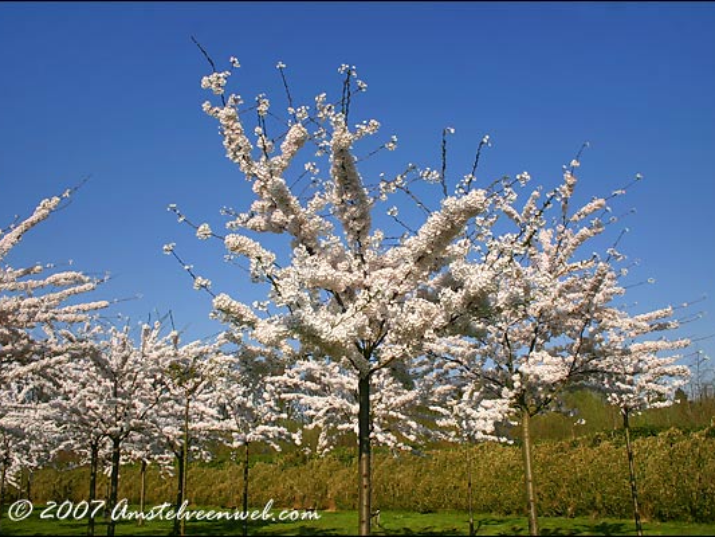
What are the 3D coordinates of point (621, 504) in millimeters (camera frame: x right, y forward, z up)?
(7969, 17637, -7096)

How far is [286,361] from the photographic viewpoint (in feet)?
26.3

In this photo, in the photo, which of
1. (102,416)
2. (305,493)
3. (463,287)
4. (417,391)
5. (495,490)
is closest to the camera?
(463,287)

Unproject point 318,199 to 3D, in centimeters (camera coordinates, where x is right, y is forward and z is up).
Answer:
(-54, 824, 97)

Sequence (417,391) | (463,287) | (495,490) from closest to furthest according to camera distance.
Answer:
(463,287) < (417,391) < (495,490)

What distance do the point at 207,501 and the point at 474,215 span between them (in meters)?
24.1

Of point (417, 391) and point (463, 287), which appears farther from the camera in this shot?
point (417, 391)

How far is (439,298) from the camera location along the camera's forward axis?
7669 millimetres

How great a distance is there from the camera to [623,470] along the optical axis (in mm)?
17947

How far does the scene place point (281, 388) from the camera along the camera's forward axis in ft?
36.2

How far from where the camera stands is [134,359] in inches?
585

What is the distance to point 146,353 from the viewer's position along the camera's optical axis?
15175 millimetres

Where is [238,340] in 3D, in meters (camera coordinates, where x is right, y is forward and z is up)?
(-1.63, 8.03, -0.98)

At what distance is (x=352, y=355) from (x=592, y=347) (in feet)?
17.1

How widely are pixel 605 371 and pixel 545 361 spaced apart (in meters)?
1.33

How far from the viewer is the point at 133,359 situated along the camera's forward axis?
14.8 metres

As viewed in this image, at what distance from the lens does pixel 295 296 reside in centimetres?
682

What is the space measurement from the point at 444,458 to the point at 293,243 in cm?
1817

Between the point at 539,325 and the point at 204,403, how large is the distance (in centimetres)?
1136

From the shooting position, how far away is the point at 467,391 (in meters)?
9.51

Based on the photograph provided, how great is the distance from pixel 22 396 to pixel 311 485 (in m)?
11.8

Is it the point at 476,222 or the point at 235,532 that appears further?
the point at 235,532

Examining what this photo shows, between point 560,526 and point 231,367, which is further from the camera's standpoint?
point 560,526
